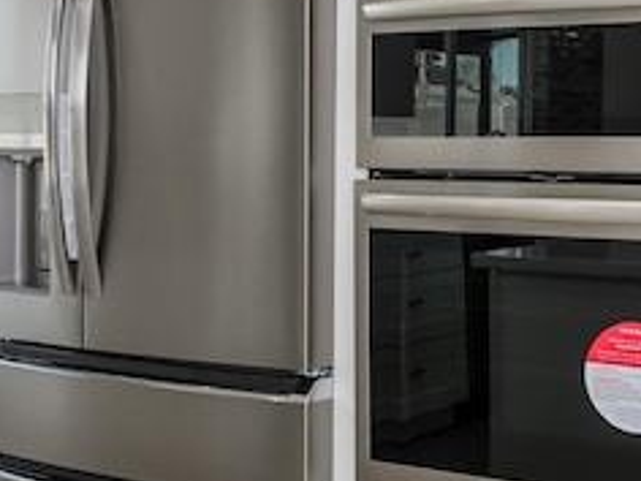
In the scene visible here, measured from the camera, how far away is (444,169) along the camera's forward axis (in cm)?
242

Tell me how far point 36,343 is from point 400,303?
3.00 ft

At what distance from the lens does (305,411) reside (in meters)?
2.58

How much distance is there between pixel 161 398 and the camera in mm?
2775

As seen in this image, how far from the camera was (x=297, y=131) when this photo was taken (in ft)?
8.39

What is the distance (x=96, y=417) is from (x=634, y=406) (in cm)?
116

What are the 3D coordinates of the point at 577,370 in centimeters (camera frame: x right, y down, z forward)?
(41, 21, 228)

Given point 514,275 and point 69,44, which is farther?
point 69,44

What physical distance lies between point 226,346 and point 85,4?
73cm

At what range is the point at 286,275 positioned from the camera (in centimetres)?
258

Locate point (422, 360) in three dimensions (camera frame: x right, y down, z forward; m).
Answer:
(0.18, 0.21, 2.48)

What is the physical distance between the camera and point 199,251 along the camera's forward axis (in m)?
2.69

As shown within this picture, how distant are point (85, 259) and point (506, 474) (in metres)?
0.96

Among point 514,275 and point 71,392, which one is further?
point 71,392

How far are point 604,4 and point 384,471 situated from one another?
0.91 m

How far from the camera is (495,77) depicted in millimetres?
2342

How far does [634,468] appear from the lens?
7.30 ft

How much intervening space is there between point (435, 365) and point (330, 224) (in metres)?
0.33

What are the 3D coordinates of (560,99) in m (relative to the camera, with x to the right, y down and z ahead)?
(0.39, -0.23, 2.27)

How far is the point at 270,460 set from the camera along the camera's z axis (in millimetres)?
2623
